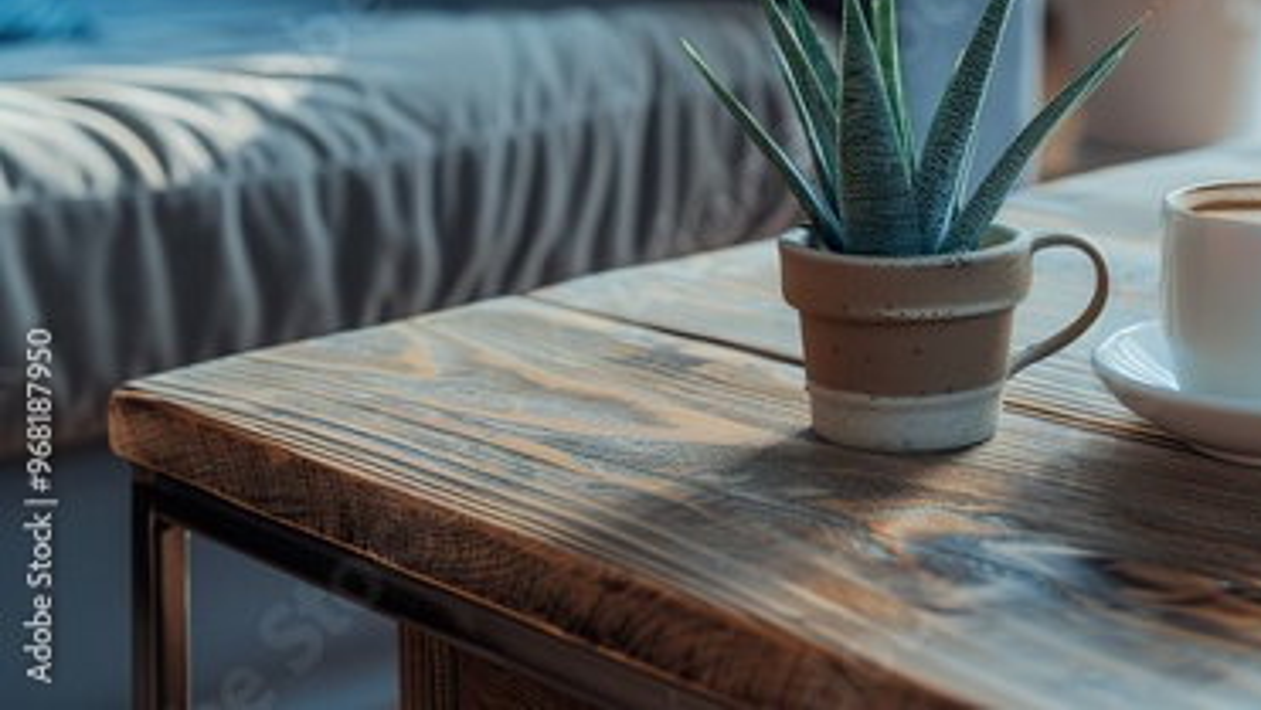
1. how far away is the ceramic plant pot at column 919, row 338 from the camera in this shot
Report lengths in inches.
Roughly 49.1 inches
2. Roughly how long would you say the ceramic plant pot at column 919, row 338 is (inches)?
Roughly 4.1 inches
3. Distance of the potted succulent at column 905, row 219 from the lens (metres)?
Roughly 1.259 metres
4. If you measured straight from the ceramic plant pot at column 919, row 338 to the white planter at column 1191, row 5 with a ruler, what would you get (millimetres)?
Roughly 2167 millimetres
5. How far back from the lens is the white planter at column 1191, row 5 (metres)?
Roughly 3.387 metres
